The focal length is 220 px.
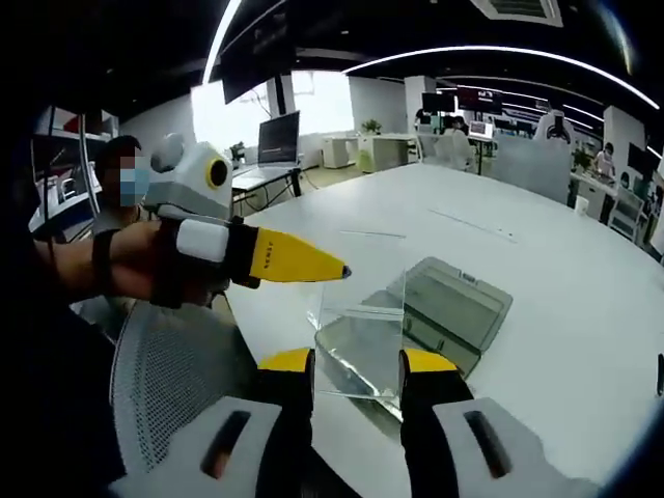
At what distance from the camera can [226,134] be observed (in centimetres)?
318.9

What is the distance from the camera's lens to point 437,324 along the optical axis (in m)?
0.239

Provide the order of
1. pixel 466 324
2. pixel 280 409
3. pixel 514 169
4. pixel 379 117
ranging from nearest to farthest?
pixel 280 409, pixel 466 324, pixel 514 169, pixel 379 117

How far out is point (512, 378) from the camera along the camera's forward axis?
18.8 centimetres

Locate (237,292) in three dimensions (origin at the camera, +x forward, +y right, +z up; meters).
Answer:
(0.388, -0.223, -0.076)

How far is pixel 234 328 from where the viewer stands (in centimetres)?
31.4

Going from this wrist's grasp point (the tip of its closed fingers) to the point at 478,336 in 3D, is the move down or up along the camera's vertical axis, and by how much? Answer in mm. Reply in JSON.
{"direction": "down", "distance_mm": 47}

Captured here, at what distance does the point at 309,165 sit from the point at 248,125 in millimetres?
1687

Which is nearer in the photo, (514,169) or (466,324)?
(466,324)

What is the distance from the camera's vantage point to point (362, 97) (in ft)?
14.915

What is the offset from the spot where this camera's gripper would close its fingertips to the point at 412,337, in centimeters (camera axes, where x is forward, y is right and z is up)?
(14.6, 7.4, -5.9)

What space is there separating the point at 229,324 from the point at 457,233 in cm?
52.3

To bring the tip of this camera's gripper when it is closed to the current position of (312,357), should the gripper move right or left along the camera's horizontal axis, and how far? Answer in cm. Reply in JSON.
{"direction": "left", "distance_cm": 2.9}

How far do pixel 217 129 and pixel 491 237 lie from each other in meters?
4.443

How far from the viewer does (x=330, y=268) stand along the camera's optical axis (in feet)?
0.419

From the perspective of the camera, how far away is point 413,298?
297mm

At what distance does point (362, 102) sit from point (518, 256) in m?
5.721

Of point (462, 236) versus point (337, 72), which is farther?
point (337, 72)

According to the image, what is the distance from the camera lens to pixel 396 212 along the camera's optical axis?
0.624 metres

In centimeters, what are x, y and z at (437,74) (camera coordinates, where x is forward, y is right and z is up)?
(405.3, 234.7, 482.2)

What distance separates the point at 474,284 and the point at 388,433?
0.243m

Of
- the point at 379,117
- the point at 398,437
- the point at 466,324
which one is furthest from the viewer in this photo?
the point at 379,117

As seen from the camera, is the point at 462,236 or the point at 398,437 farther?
the point at 462,236

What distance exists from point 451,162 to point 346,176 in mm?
2215

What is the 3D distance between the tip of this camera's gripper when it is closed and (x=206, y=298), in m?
0.138

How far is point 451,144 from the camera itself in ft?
6.217

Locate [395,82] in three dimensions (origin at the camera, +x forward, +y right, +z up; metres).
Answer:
(4.805, 1.324, 4.940)
